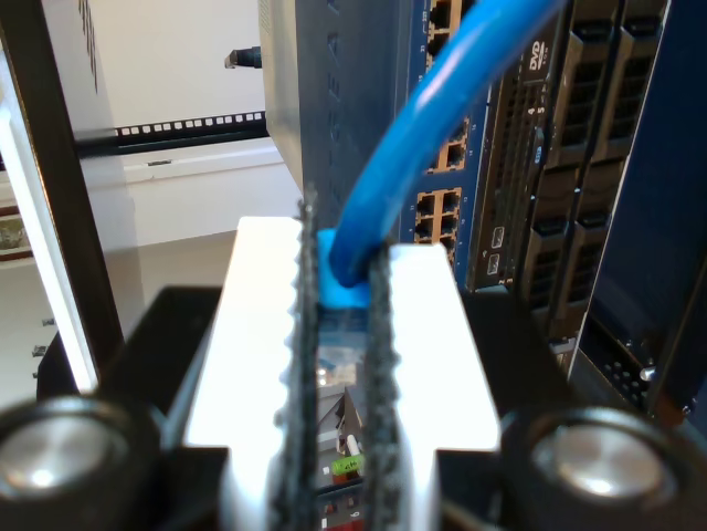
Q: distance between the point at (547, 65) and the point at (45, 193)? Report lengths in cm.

Around 23.7 cm.

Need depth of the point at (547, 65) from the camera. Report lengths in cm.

It's 32.5 cm away.

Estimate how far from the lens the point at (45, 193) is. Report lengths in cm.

Roughly 29.4 cm from the viewpoint.

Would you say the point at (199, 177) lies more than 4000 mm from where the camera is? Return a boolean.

false

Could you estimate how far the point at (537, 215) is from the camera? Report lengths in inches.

About 14.8 in from the camera.

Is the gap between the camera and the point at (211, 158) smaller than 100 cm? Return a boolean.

false

